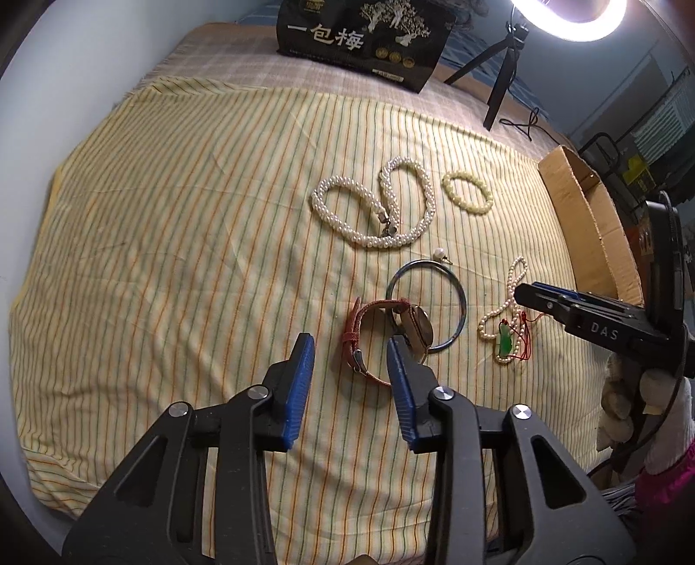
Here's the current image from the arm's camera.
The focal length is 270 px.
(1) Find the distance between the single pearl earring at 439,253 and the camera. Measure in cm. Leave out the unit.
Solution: 21.3
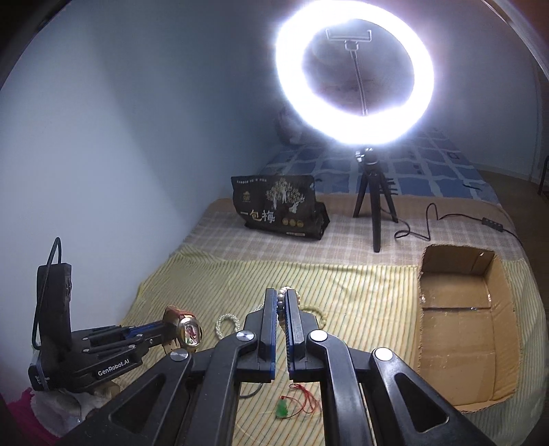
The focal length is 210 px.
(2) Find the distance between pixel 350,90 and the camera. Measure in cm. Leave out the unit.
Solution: 27.2
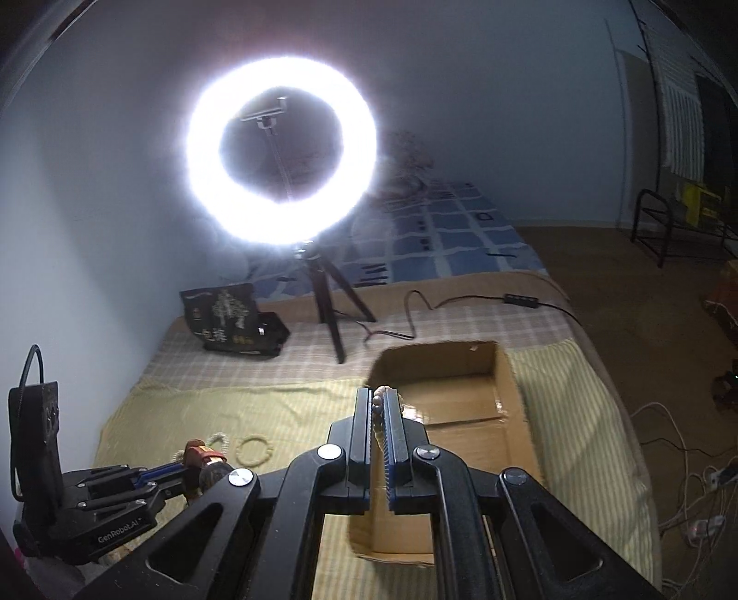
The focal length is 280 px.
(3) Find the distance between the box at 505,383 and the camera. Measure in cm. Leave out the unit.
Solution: 32.1
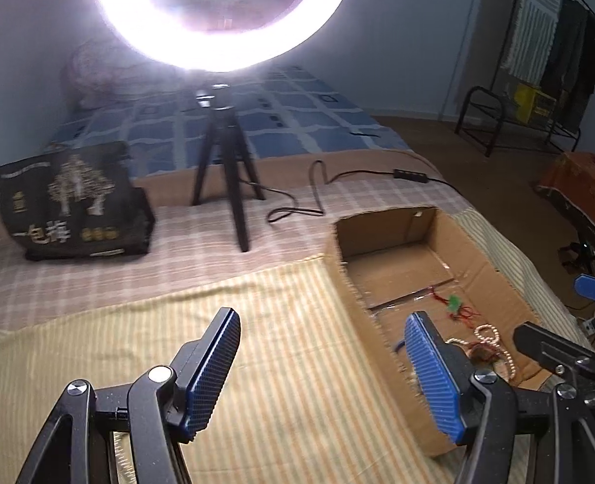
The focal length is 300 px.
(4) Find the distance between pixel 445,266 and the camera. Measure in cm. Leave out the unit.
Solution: 37.4
